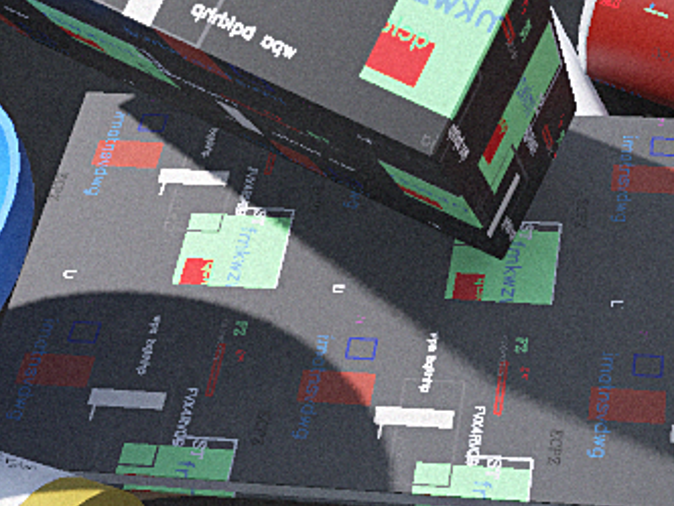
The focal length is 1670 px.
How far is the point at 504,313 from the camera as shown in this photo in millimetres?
564

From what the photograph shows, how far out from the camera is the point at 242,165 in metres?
0.622

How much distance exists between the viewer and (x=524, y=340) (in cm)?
55.6

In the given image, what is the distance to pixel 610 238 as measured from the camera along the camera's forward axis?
22.73 inches

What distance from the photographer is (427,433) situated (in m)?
0.540
